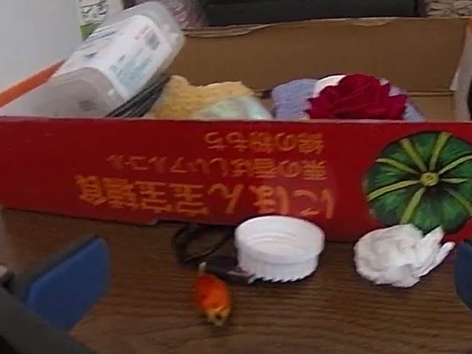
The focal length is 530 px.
1. Suppose someone rolled the white tissue directly at the round white bottle cap @ (x=280, y=248). Would it head toward the left or right of the photo?
left
2. If you sort the round white bottle cap @ (x=280, y=248) and the white tissue by x ascending, which is at index 0, the white tissue or the round white bottle cap @ (x=280, y=248)?
the round white bottle cap
